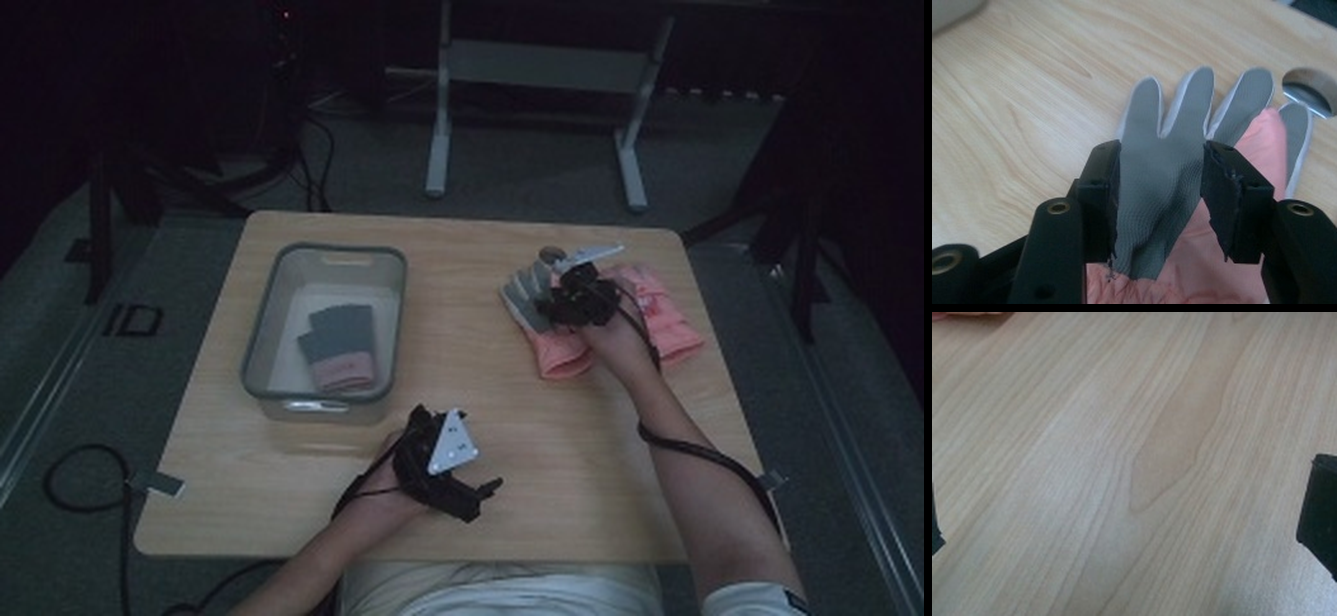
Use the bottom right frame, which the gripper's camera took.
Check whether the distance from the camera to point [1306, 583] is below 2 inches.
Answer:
nope
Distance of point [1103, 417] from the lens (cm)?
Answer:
17.3
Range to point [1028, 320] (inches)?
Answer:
8.8
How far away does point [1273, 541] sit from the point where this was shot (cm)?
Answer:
13.6
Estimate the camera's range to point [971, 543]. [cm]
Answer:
13.7
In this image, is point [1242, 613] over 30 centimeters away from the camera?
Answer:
nope
